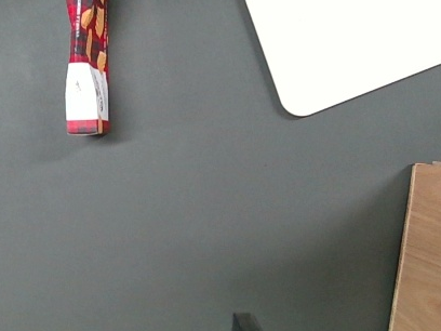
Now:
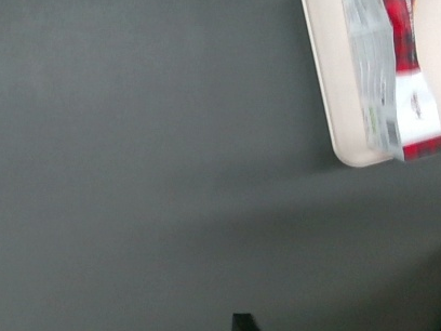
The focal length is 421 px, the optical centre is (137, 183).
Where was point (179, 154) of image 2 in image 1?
[153, 120]
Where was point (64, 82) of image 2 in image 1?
[49, 67]
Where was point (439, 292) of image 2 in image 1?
[390, 223]
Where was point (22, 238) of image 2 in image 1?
[19, 211]
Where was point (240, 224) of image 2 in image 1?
[212, 178]
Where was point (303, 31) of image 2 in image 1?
[244, 9]
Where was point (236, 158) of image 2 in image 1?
[201, 119]
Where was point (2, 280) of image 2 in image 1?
[3, 254]
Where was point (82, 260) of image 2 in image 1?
[75, 226]
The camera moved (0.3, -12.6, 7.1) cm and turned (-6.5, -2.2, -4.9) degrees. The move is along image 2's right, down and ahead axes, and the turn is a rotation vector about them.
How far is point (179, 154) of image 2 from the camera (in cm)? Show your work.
Same point in image 1: (153, 120)
Lens distortion: small
Corrected for the turn = (153, 120) rotated by (6.5, 2.2, 4.9) degrees = (177, 72)
Shift in y = 72 − 154 = -82 px
Pixels from centre = 72 − 183 = -111 px
Depth = (focal length × move down − pixels from centre × move ahead) ÷ shift = (421 × (-12.6) − (-111) × 7.1) ÷ (-82) = (-5304.6 − (-788.1)) ÷ (-82) = -4516.5 ÷ (-82) = 55.1 cm
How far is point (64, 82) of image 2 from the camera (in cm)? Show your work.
Same point in image 1: (49, 67)
Lens distortion: small
Corrected for the turn = (49, 67) rotated by (6.5, 2.2, 4.9) degrees = (75, 8)
Shift in y = 8 − 82 = -74 px
Pixels from centre = 8 − 183 = -175 px
Depth = (focal length × move down − pixels from centre × move ahead) ÷ shift = (421 × (-12.6) − (-175) × 7.1) ÷ (-74) = (-5304.6 − (-1242.5)) ÷ (-74) = -4062.1 ÷ (-74) = 54.9 cm
